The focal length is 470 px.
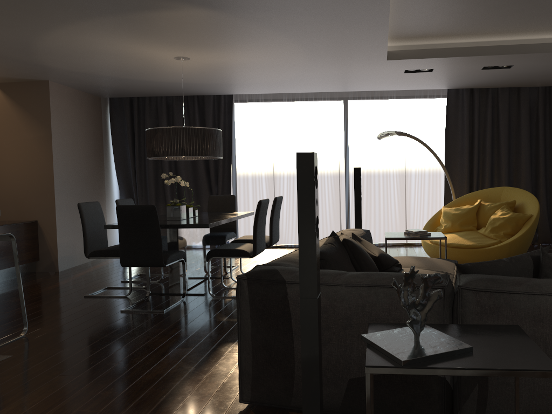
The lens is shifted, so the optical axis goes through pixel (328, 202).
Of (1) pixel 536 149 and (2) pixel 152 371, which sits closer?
(2) pixel 152 371

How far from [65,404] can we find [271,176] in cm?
564

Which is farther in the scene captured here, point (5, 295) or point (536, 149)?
point (536, 149)

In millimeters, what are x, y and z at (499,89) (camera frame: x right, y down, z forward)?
(2688, -1759, 7412)

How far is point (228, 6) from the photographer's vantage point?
143 inches

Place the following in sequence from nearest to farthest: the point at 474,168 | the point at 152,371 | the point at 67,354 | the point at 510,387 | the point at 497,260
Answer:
the point at 510,387 < the point at 497,260 < the point at 152,371 < the point at 67,354 < the point at 474,168

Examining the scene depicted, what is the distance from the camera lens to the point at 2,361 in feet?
10.3

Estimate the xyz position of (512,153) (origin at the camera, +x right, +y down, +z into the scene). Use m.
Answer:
(2.95, -0.78, 7.60)

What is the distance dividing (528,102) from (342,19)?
178 inches

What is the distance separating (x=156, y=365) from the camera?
3.01 m

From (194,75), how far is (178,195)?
8.14ft

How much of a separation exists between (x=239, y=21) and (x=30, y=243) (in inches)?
169

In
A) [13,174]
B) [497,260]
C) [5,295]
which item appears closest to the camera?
[497,260]

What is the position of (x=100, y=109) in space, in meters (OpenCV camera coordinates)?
(-3.57, -1.46, 7.44)

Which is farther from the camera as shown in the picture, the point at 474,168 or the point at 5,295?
the point at 474,168

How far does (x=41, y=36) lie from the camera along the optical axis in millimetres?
4312

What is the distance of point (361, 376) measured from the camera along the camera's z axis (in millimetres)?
2180

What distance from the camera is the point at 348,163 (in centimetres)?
786

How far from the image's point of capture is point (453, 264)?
13.6 ft

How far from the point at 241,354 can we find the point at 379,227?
5.67 m

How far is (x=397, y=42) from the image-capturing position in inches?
212

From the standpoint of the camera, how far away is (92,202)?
506 cm

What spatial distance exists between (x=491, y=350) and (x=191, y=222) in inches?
141
